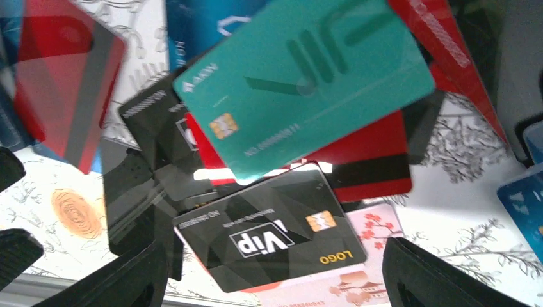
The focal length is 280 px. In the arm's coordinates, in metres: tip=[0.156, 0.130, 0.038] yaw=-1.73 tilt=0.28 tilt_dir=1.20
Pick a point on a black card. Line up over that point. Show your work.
Black card: at (262, 235)
Going straight down, the gripper lands at: (297, 207)
Offset right in the picture ≈ -0.016 m
Offset up in the picture ≈ -0.019 m
Picture right, in the arm's axes = (cos(yaw), sin(yaw)) = (cos(-1.73), sin(-1.73)) = (-0.159, -0.987)
Picture up, in the arm's axes = (-sin(yaw), cos(yaw)) = (0.987, -0.159)
Move = offset right * picture right + offset up * picture up = -0.016 * (-0.159, -0.987) + (-0.019) * (0.987, -0.159) = (-0.016, 0.019) m
Goal = tip + move = (0.156, 0.130) + (-0.016, 0.019) = (0.140, 0.149) m
Distance to move = sqrt((-0.016)^2 + 0.019^2) = 0.025 m
Lined up before the move (within 0.02 m)? 0.025 >= 0.02, so no
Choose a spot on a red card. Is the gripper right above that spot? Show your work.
Red card: at (366, 156)
Going straight down, the gripper lands at: (297, 207)
Offset right in the picture ≈ 0.027 m
Offset up in the picture ≈ 0.027 m
Picture right, in the arm's axes = (cos(yaw), sin(yaw)) = (cos(-1.73), sin(-1.73)) = (-0.159, -0.987)
Picture up, in the arm's axes = (-sin(yaw), cos(yaw)) = (0.987, -0.159)
Move = offset right * picture right + offset up * picture up = 0.027 * (-0.159, -0.987) + 0.027 * (0.987, -0.159) = (0.022, -0.031) m
Goal = tip + move = (0.156, 0.130) + (0.022, -0.031) = (0.178, 0.099) m
Distance to move = sqrt(0.022^2 + (-0.031)^2) = 0.038 m
Lined up (within 0.02 m)? 0.038 >= 0.02, so no
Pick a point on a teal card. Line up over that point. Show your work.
Teal card: at (319, 67)
Going straight down, the gripper lands at: (297, 207)
Offset right in the picture ≈ 0.008 m
Offset up in the picture ≈ 0.059 m
Picture right, in the arm's axes = (cos(yaw), sin(yaw)) = (cos(-1.73), sin(-1.73)) = (-0.159, -0.987)
Picture up, in the arm's axes = (-sin(yaw), cos(yaw)) = (0.987, -0.159)
Move = offset right * picture right + offset up * picture up = 0.008 * (-0.159, -0.987) + 0.059 * (0.987, -0.159) = (0.057, -0.017) m
Goal = tip + move = (0.156, 0.130) + (0.057, -0.017) = (0.213, 0.113) m
Distance to move = sqrt(0.057^2 + (-0.017)^2) = 0.059 m
Lined up before the move (within 0.02 m)? 0.059 >= 0.02, so no
